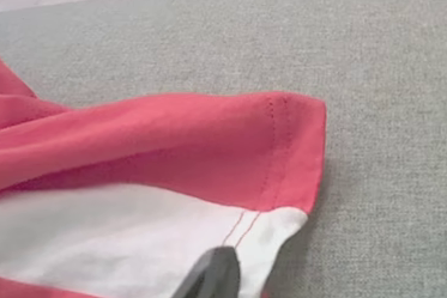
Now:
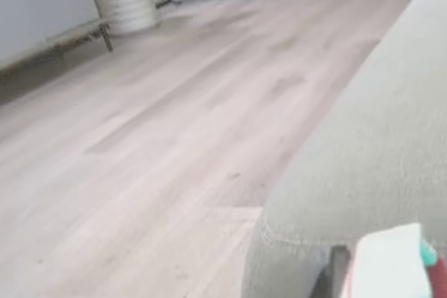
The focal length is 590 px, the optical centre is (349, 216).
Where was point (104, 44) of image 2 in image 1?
out of view
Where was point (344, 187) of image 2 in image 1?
out of view
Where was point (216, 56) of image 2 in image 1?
out of view
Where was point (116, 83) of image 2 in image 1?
out of view
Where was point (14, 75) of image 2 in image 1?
out of view
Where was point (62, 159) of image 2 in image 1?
out of view
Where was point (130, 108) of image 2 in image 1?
out of view
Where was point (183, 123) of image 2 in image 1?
out of view
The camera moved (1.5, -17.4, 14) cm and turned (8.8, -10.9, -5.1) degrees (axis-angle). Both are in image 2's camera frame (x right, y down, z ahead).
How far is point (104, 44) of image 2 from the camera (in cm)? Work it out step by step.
Same point in image 1: out of view, so can't triangulate
Depth by eye ≈ 299.7 cm
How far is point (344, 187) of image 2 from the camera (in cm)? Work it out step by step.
Same point in image 1: out of view, so can't triangulate
Depth by eye ≈ 49.1 cm
